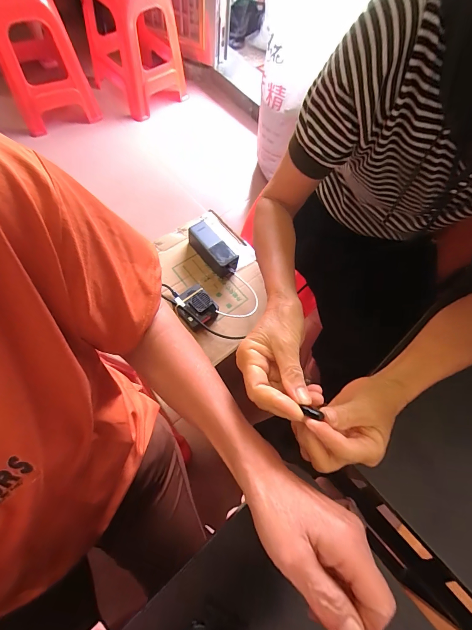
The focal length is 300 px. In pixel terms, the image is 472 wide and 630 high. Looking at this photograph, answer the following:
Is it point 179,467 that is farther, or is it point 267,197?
point 179,467

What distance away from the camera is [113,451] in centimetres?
38.5

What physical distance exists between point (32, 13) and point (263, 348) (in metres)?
1.575

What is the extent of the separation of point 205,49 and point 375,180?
168.6cm

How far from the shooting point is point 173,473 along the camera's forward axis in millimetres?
509

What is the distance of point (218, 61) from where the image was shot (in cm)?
171.3

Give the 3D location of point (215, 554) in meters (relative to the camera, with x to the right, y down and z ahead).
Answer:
(-0.021, 0.246, 0.313)

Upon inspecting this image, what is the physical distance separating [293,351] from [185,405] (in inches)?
4.81

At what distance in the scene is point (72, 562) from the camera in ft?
1.253

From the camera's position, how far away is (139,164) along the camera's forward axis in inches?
66.21

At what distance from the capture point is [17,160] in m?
0.175

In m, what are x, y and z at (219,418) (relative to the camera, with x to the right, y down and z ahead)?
(-0.015, 0.095, 0.280)

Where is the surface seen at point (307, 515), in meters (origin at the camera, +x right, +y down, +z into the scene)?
(0.051, 0.143, 0.218)

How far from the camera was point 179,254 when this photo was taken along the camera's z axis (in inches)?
28.52

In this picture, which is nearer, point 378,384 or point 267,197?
point 378,384

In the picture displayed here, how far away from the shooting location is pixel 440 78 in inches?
12.25

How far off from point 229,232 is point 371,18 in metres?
0.506

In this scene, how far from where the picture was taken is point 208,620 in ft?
0.882

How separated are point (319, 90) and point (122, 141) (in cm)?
159.3

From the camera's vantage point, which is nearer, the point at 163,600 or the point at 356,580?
the point at 356,580

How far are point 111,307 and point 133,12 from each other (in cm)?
158.0

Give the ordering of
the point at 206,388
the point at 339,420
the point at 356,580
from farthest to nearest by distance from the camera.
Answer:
the point at 206,388 → the point at 339,420 → the point at 356,580

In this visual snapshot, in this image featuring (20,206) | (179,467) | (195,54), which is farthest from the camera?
(195,54)
